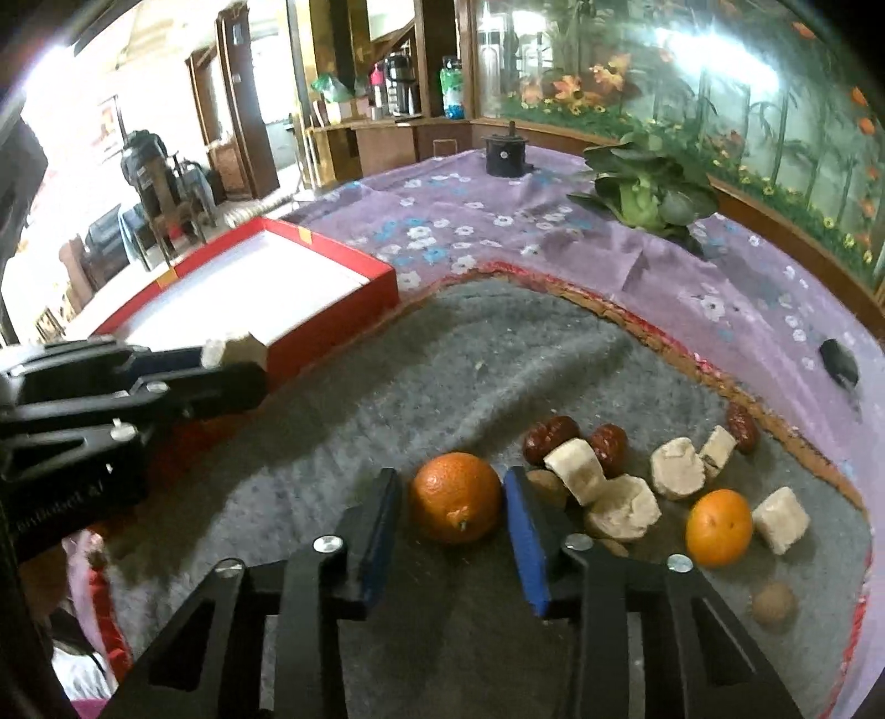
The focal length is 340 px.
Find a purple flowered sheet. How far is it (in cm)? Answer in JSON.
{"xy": [502, 220], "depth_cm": 31.1}
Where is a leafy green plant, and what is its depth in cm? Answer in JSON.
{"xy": [656, 191], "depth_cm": 25.0}
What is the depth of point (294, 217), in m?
0.355
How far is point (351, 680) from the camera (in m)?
0.090
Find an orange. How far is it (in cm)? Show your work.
Pixel: (456, 490)
Endpoints: (410, 498), (501, 498)
Size in pixels = 501 - 410 = 91 px
True size ~ 3.2 cm
Distance from the camera = focal length * true size / size in pixels = 340 * 3.2 / 91 = 12.0 cm
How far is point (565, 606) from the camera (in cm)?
6.2
